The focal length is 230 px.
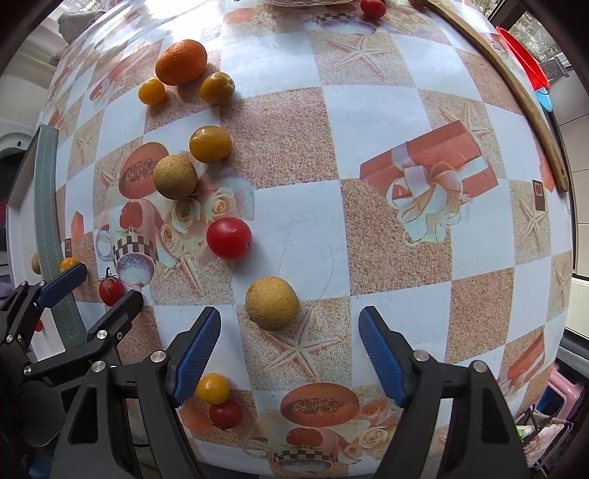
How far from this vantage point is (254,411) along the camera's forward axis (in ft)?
0.431

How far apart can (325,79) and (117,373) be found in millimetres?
187

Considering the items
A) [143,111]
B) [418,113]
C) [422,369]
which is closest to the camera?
[422,369]

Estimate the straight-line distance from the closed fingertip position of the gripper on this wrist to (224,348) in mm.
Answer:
49

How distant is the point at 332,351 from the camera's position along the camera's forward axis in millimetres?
123

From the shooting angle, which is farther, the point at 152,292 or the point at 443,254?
the point at 152,292

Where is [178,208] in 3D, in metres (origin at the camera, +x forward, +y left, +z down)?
(0.128, 0.069, -0.027)

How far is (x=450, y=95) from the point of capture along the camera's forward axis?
100 mm

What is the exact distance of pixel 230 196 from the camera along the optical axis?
12.3cm

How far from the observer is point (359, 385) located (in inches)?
4.79

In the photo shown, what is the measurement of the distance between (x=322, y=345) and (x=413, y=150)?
0.127 m

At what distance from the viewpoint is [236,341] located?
5.10 inches

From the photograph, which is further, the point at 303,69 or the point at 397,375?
the point at 303,69

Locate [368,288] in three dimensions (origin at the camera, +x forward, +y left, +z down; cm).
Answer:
(11.8, -4.4, 2.0)

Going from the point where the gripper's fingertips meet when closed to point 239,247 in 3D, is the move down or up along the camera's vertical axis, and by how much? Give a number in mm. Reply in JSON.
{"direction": "up", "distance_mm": 39}

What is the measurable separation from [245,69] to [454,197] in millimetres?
159

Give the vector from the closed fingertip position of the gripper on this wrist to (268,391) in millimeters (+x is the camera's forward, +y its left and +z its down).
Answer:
(0, 15, 56)

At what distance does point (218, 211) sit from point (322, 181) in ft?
0.200

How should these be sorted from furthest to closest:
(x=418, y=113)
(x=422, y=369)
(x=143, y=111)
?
(x=143, y=111), (x=418, y=113), (x=422, y=369)

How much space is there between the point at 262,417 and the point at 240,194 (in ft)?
0.496

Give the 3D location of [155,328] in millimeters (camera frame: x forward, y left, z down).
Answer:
(138, 97, 56)

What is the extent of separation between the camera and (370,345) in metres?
0.096

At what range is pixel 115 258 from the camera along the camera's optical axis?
13.9 cm

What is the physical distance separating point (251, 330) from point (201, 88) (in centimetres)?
15.1

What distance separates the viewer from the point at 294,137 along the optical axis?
11.7 centimetres

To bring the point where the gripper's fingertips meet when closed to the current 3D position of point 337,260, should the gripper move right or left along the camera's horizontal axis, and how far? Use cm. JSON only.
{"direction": "right", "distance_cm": 2.5}

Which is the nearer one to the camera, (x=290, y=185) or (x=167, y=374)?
(x=167, y=374)
